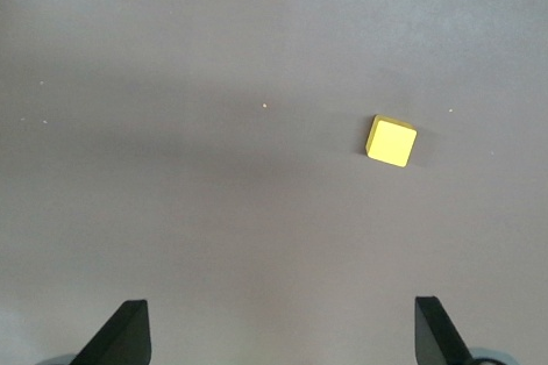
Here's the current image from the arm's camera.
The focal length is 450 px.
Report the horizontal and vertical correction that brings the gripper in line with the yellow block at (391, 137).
Right: 11.3 cm / up: 1.9 cm
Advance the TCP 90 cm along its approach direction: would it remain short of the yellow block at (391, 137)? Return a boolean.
False
